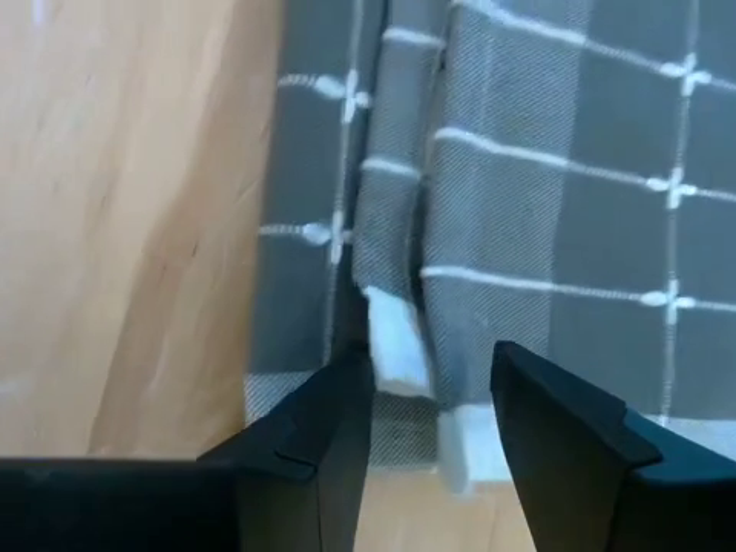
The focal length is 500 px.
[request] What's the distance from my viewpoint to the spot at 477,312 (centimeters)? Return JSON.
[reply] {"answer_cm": 11.6}
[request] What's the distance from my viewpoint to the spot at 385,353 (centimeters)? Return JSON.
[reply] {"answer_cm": 10.9}
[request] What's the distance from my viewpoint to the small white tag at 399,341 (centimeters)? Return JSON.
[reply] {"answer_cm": 11.1}
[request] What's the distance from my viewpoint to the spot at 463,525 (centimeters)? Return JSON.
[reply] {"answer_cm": 12.4}
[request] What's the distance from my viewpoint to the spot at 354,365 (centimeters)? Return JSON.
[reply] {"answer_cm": 9.0}
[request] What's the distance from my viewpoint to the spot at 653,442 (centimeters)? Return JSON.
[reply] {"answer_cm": 6.2}
